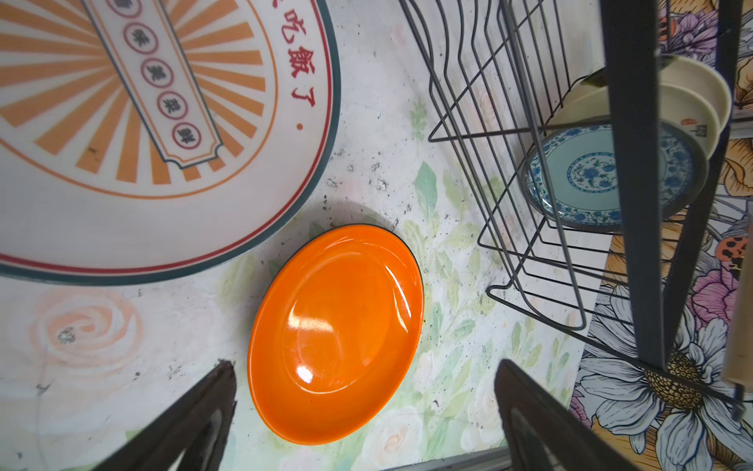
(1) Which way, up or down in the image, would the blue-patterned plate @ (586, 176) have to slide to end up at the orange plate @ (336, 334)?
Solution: down
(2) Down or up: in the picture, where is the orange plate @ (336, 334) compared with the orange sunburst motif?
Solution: down
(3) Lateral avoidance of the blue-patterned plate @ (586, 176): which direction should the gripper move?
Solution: left
